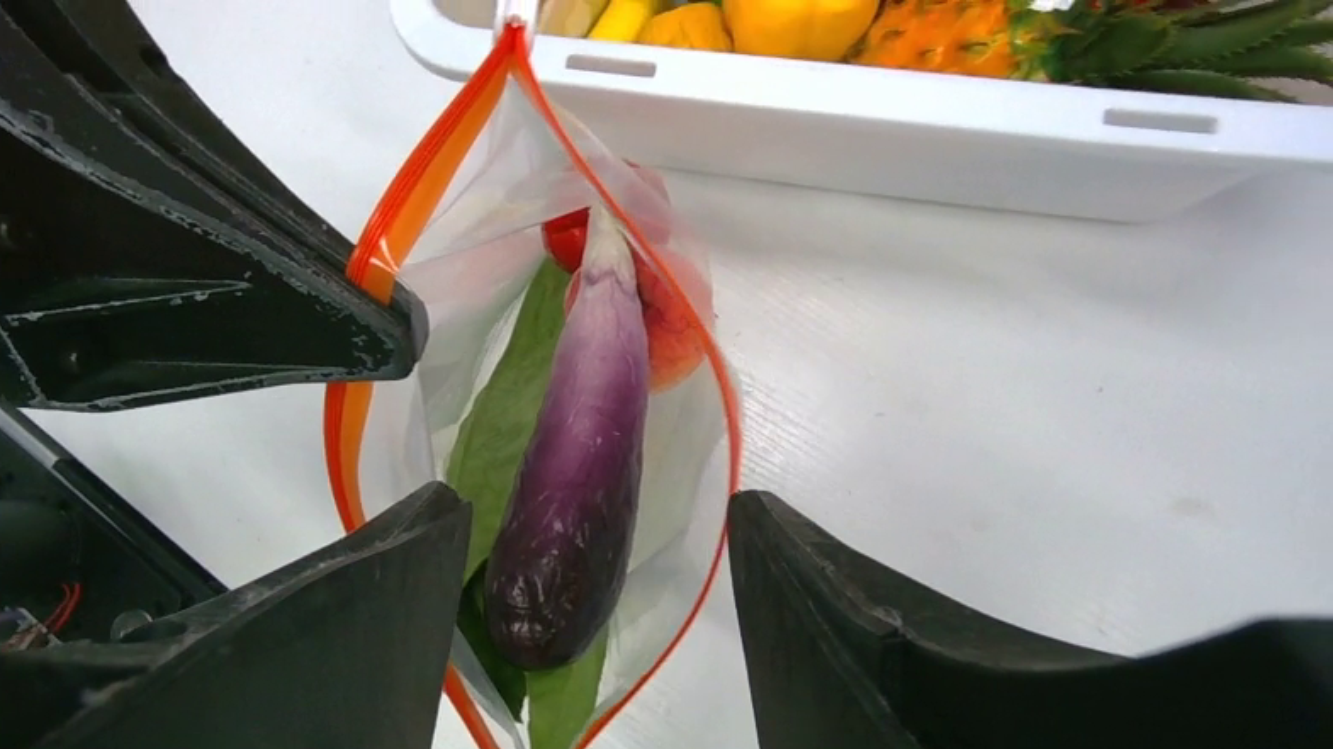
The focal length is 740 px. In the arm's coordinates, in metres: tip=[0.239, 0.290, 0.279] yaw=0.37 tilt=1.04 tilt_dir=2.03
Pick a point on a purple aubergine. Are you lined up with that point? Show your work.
Purple aubergine: at (556, 576)
Where the gripper would land if lowered vertically: (672, 511)
Error right in the picture ≈ -0.022 m
Error up in the picture ≈ -0.021 m
Picture right, in the arm's axes = (cos(yaw), sin(yaw)) = (cos(0.37), sin(0.37)) = (0.932, 0.362)
Picture up, in the arm's axes = (-sin(yaw), cos(yaw)) = (-0.362, 0.932)
Move = error right × picture right + error up × picture up = -0.022 × (0.932, 0.362) + (-0.021) × (-0.362, 0.932) = (-0.013, -0.028) m
Goal = tip + move = (0.239, 0.290) + (-0.013, -0.028) = (0.226, 0.262) m
Distance to move = √((-0.013)² + (-0.028)²) = 0.031 m
Lined up (within 0.02 m)? 0.031 ≥ 0.02, so no
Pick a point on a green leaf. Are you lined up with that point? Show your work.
Green leaf: at (551, 712)
Where the gripper would land if lowered vertically: (672, 511)
Error right in the picture ≈ -0.027 m
Error up in the picture ≈ -0.064 m
Picture right, in the arm's axes = (cos(yaw), sin(yaw)) = (cos(0.37), sin(0.37)) = (0.932, 0.362)
Picture up, in the arm's axes = (-sin(yaw), cos(yaw)) = (-0.362, 0.932)
Move = error right × picture right + error up × picture up = -0.027 × (0.932, 0.362) + (-0.064) × (-0.362, 0.932) = (-0.002, -0.069) m
Goal = tip + move = (0.239, 0.290) + (-0.002, -0.069) = (0.237, 0.221) m
Distance to move = √((-0.002)² + (-0.069)²) = 0.069 m
Lined up (within 0.02 m)? 0.069 ≥ 0.02, so no
